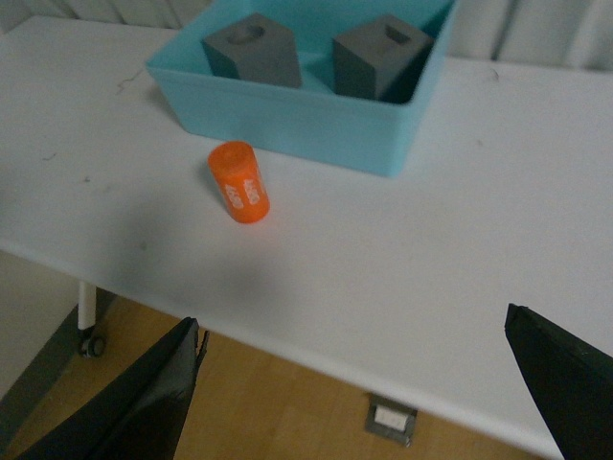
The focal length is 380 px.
Q1. The orange cylinder near (233, 163) — how long is it? Roughly is fine.
A1. 9 centimeters

Q2. How broad is the orange cylinder near (233, 163)? Roughly is fine.
A2. 4 centimeters

Q3. Where along the depth axis is the orange cylinder near (233, 163), counting from the camera? Roughly is fine.
A3. 36 centimeters

Q4. Based on this photo, what's the distance between the orange cylinder near (233, 163) and the cube near (254, 50)? Roughly is fine.
A4. 19 centimeters

